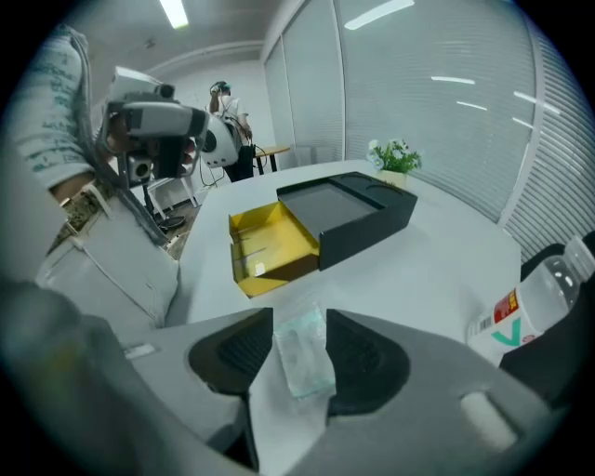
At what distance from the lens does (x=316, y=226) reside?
22.1 cm

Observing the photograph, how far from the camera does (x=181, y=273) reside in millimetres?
251

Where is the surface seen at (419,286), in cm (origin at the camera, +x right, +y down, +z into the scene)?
(19.6, 7.7, 18.3)

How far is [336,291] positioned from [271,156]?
2140mm

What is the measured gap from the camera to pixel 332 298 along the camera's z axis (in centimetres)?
19.3

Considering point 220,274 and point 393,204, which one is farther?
point 220,274

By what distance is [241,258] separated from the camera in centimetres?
26.3

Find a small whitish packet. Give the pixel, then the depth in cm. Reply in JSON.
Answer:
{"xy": [306, 365], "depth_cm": 13.0}

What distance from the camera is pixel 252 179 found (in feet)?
2.189

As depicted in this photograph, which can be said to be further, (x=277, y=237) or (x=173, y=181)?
(x=173, y=181)

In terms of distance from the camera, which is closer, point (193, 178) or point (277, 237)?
point (277, 237)

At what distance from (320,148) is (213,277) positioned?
153.6 cm

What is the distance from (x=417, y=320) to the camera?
14.7cm

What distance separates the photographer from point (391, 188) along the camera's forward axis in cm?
28.1

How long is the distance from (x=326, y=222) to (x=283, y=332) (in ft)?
0.572

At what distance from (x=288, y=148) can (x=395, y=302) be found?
2.043 metres

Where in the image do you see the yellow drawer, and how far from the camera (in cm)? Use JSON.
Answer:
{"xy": [271, 246], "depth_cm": 28.1}

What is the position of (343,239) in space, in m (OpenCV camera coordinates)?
(0.066, -0.001, 0.207)

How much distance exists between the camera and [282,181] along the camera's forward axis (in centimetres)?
58.7
